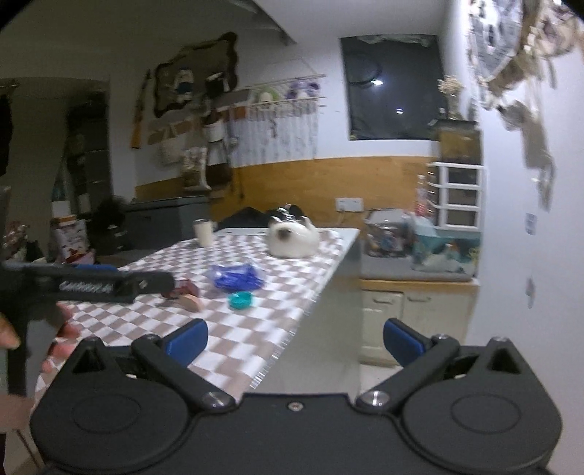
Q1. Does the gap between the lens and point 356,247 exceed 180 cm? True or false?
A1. False.

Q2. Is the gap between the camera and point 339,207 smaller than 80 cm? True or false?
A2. False.

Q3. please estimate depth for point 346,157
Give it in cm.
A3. 166.3

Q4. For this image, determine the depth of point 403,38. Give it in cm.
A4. 132.0

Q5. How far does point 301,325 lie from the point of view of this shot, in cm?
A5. 48.0

